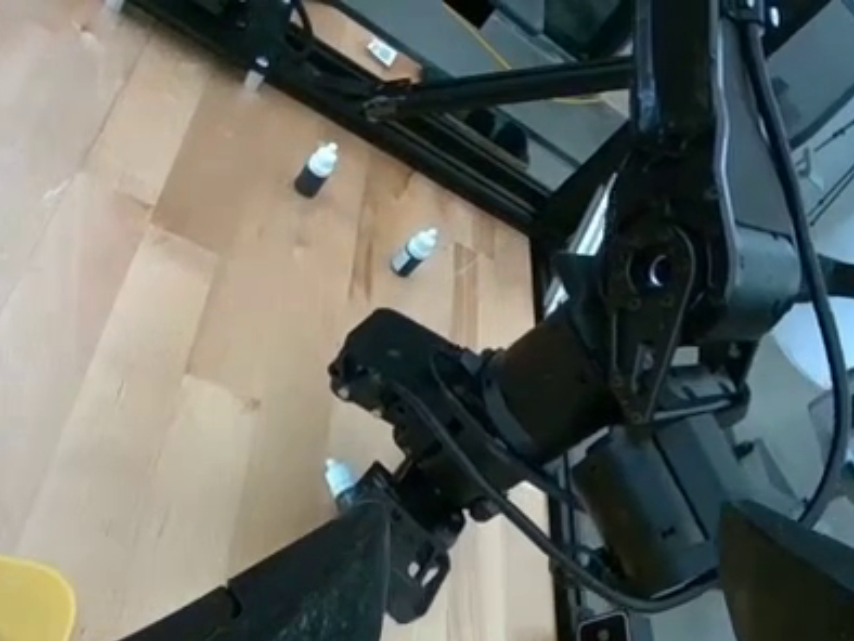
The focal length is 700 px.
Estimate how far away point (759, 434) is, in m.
2.538
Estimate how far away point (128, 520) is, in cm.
35.3
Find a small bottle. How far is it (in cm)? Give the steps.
Pixel: (319, 165)
Endpoints: (300, 194), (335, 144)
Size in pixels = sqrt((335 - 300)^2 + (194 - 144)^2) = 61 px
Real size: about 4.7 cm
Distance = focal length * real size / size in pixels = 700 * 4.7 / 61 = 53.9 cm
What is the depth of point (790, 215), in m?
0.277
